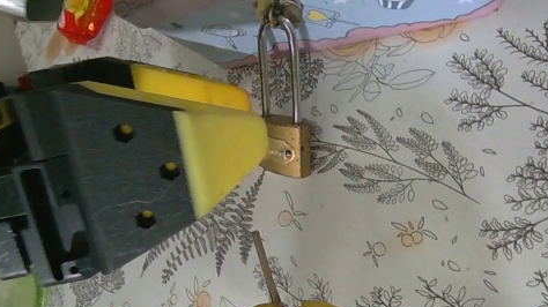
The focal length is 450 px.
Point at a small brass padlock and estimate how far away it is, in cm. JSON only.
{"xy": [289, 136], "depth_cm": 20.6}
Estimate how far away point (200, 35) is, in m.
0.234
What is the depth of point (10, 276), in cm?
14.8
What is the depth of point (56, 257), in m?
0.143
